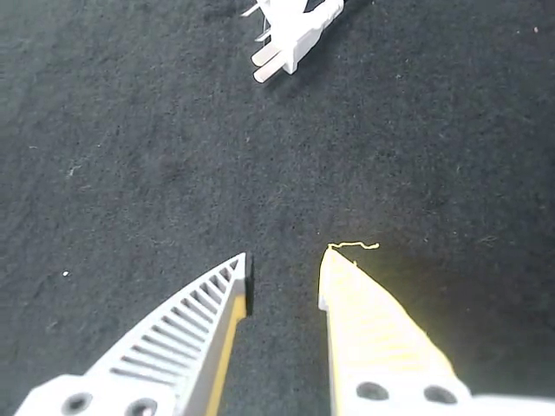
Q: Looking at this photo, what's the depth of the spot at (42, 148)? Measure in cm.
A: 20.3 cm from the camera.
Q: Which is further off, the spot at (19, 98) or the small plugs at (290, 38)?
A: The spot at (19, 98) is the farther one.
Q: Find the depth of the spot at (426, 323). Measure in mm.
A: It's about 142 mm away.
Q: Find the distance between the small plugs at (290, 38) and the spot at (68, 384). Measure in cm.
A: Straight line: 15.2 cm.
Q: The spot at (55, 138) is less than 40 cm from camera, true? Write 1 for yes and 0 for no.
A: 1
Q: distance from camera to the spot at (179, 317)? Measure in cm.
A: 9.8 cm or so.
